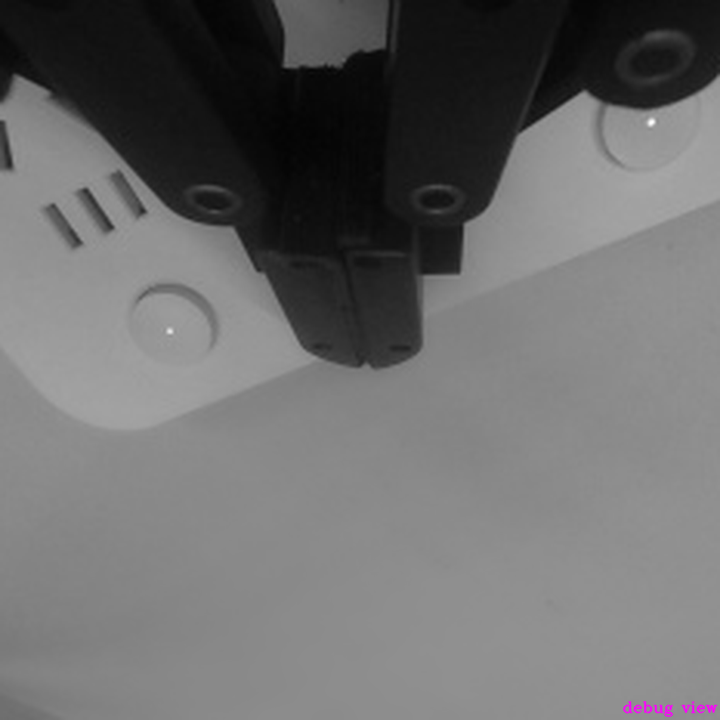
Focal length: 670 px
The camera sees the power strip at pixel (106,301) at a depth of 0.12 meters.
